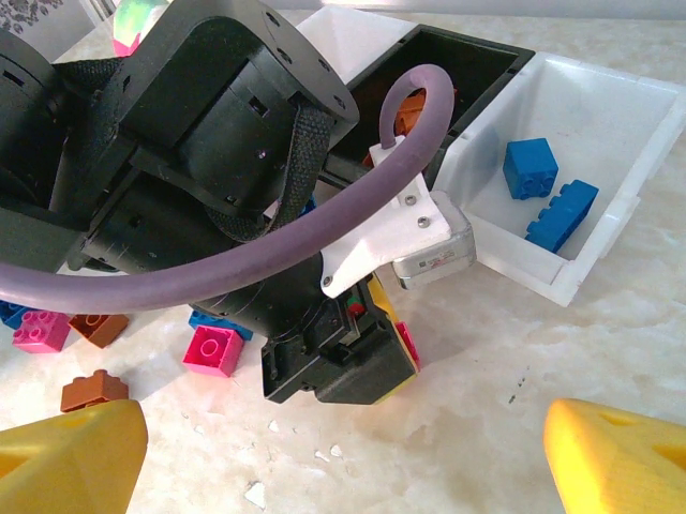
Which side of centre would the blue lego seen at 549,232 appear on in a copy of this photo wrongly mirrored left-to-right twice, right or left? right
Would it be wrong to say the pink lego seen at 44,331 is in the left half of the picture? no
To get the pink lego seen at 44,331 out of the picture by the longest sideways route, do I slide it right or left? right
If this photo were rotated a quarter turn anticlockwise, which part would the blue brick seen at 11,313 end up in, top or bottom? bottom
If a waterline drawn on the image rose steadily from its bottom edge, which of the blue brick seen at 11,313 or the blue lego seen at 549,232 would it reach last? the blue lego
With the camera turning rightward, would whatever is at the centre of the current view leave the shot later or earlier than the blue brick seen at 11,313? later
